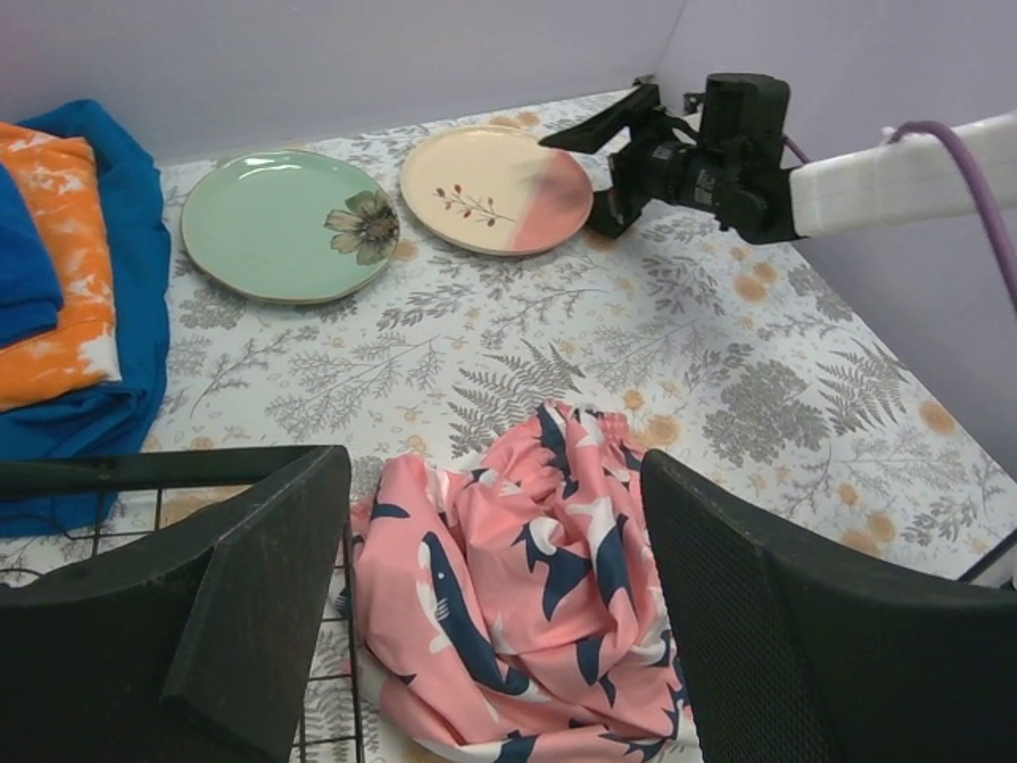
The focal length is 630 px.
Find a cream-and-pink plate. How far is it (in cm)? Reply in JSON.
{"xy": [499, 194], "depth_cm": 69.5}
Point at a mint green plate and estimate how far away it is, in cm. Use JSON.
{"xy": [288, 226], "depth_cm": 60.1}
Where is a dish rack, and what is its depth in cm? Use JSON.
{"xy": [146, 480], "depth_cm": 41.4}
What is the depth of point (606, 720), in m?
0.387
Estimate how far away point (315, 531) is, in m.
0.124
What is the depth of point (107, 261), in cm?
48.8
